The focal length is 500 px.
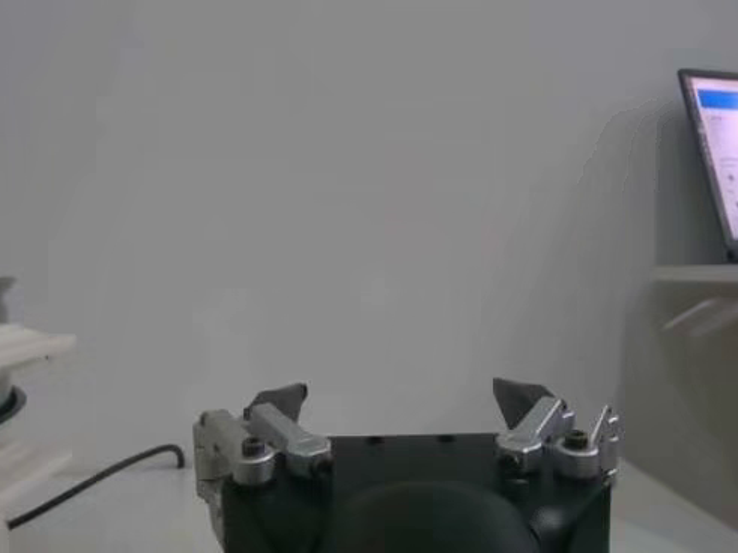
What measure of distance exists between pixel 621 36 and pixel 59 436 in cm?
84.9

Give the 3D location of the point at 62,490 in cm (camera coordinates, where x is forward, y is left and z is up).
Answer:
(50.4, 30.9, -21.6)

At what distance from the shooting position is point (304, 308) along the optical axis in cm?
58.9

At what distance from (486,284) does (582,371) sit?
0.17m

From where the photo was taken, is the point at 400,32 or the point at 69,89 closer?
the point at 69,89

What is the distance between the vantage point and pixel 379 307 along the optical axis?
0.60 metres

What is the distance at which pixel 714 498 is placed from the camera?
613 mm

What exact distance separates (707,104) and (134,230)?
723mm

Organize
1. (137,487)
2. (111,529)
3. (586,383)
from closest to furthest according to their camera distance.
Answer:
(111,529) < (137,487) < (586,383)

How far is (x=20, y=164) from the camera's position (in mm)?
540

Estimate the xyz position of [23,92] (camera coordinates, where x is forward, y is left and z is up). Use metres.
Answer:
(0.539, 0.366, 0.195)

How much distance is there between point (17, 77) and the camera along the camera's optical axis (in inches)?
21.15

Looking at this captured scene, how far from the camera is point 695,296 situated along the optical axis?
1.907 feet

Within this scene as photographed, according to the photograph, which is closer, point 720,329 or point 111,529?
point 111,529

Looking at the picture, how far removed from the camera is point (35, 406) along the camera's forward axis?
21.52 inches

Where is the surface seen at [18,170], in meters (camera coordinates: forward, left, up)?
(0.541, 0.373, 0.113)

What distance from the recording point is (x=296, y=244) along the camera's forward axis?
588 millimetres

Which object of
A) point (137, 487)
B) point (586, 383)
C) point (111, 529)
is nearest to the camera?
point (111, 529)

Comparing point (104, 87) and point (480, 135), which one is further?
point (480, 135)

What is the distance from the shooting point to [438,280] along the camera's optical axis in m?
0.61

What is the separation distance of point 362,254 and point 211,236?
0.577 ft

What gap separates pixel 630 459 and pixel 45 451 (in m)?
0.65

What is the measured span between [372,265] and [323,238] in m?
0.07
